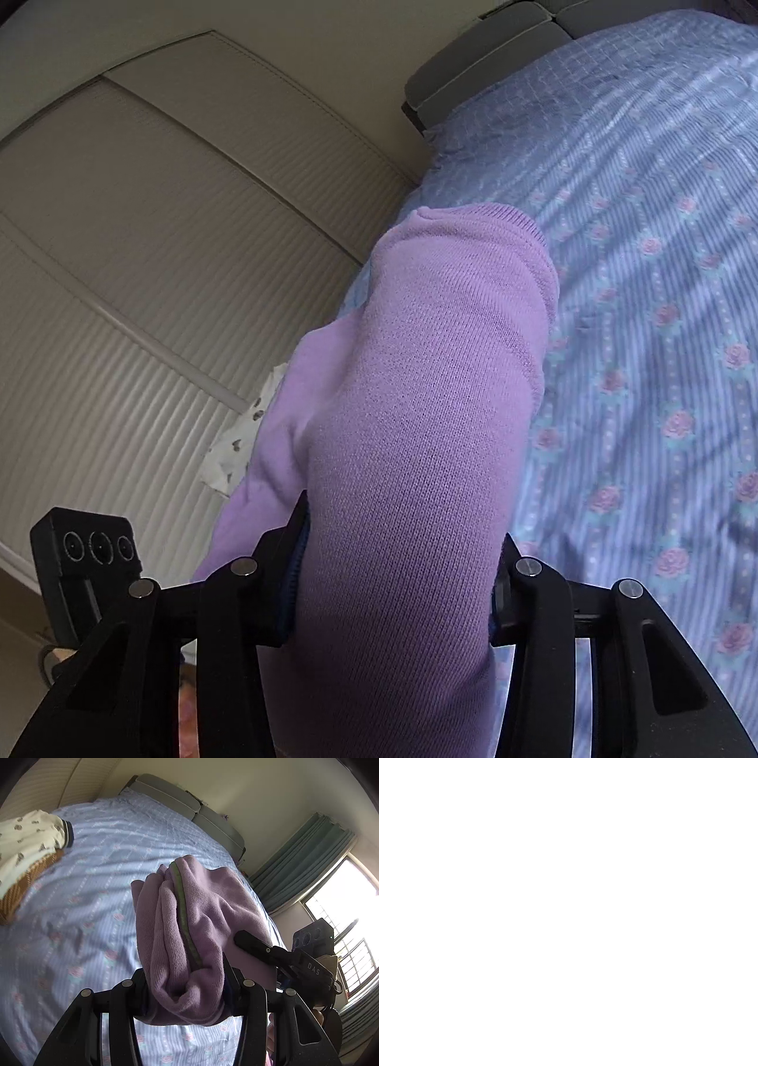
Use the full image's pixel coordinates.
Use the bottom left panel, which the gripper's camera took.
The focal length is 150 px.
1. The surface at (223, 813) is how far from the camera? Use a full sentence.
Looking through the camera, the surface at (223, 813) is about 66.6 in away.
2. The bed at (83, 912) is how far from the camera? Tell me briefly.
The bed at (83, 912) is at a depth of 8.4 in.
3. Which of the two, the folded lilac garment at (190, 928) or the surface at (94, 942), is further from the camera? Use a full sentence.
Depth comparison of the folded lilac garment at (190, 928) and the surface at (94, 942): the farther is the surface at (94, 942).
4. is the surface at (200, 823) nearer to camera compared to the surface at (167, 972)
no
